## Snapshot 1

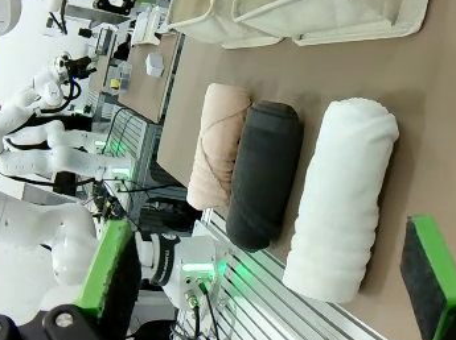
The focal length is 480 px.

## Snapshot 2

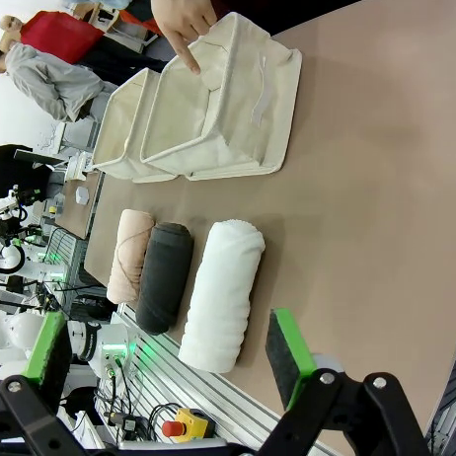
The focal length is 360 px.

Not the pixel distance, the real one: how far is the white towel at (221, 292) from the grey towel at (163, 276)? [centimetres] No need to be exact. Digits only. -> 18
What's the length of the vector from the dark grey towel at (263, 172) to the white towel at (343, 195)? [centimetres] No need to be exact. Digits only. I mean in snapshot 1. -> 18
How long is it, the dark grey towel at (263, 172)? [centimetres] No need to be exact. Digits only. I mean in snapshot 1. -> 21
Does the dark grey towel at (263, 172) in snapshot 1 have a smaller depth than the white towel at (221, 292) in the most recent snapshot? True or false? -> False
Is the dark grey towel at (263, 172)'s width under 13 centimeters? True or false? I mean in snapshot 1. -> True
